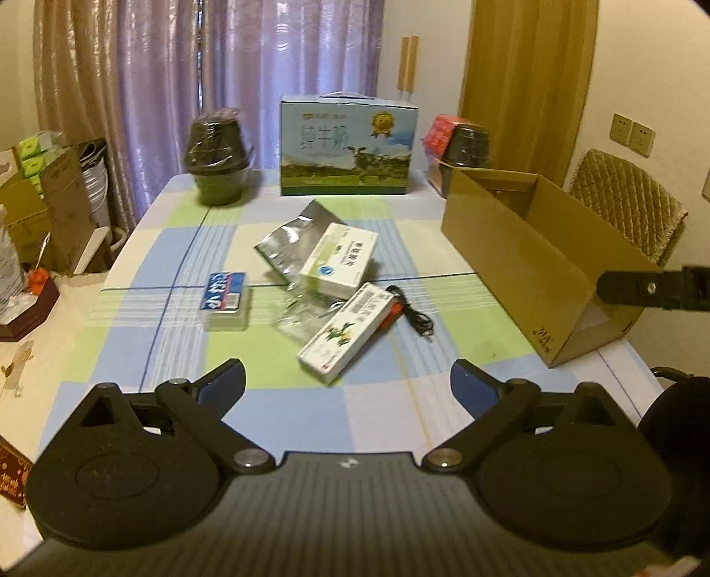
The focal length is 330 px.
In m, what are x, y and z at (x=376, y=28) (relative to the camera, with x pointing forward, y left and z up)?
(1.198, -0.122, 1.170)

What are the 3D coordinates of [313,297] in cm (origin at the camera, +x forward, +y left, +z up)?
(40.8, 4.5, -1.7)

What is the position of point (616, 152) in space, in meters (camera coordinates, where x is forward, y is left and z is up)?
(0.725, -0.832, 0.406)

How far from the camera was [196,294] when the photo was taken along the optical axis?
42.1cm

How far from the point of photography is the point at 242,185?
62.5 centimetres

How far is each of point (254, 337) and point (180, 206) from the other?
1.332 feet

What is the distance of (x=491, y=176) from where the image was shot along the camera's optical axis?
0.542 meters

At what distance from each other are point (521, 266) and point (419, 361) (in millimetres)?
184

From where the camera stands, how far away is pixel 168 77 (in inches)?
44.55

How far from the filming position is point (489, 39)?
64.6 centimetres

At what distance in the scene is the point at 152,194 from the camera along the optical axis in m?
1.445

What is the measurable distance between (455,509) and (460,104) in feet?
3.046

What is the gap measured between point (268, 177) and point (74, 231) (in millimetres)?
869

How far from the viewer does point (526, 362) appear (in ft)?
1.193

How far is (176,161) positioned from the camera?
1385mm

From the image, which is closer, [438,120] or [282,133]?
[282,133]

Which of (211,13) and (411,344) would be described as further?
(211,13)

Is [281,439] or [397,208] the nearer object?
[281,439]

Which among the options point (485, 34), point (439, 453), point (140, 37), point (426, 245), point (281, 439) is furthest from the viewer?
point (140, 37)

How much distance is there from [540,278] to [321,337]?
0.885 feet

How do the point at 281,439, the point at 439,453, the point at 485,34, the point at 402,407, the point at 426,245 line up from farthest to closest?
the point at 485,34 → the point at 426,245 → the point at 402,407 → the point at 281,439 → the point at 439,453

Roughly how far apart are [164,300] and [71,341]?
53.0 centimetres

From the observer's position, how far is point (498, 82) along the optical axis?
727mm
